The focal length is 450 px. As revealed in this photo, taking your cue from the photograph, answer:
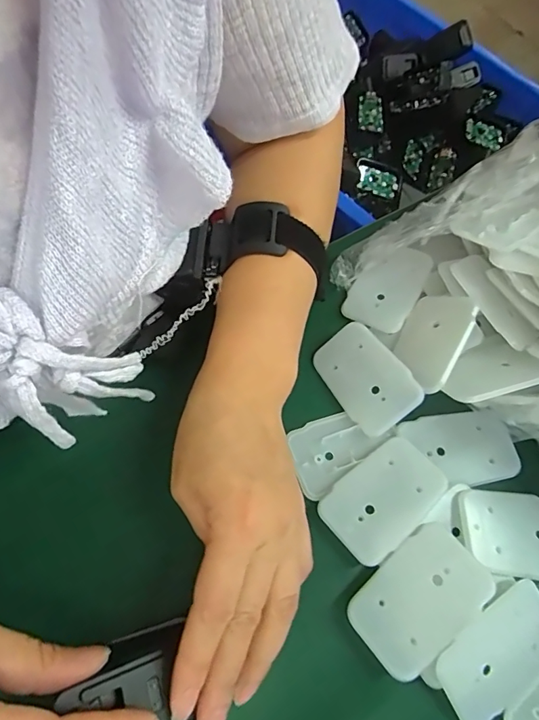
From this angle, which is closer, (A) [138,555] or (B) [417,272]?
(A) [138,555]

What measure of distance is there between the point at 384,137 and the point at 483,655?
62.0 cm

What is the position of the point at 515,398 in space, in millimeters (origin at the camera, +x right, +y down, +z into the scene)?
(131, 21, 242)

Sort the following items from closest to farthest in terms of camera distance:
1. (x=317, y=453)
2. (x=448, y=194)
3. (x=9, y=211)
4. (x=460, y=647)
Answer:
(x=9, y=211), (x=460, y=647), (x=317, y=453), (x=448, y=194)

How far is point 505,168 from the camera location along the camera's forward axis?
0.303m

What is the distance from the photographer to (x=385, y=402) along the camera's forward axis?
27.3 centimetres

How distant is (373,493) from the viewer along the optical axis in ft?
0.836

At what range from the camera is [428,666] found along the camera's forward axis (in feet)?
0.703

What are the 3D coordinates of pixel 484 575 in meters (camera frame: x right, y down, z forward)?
(0.107, 0.107, 0.226)

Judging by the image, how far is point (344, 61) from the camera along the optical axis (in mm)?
257

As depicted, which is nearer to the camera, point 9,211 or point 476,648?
point 9,211

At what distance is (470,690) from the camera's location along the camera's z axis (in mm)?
212

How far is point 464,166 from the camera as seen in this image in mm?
589

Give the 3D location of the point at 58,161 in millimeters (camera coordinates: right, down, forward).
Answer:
(-62, -58, 133)

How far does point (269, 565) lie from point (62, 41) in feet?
0.671

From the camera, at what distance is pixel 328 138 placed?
0.936 feet

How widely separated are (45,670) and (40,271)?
0.160 metres

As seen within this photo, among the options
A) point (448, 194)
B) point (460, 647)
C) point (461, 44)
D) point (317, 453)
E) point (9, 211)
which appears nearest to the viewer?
point (9, 211)

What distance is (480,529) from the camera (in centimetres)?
24.2

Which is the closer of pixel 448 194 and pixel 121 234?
pixel 121 234

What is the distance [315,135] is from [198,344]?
0.481ft

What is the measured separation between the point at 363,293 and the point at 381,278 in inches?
0.67

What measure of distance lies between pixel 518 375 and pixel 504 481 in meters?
0.062
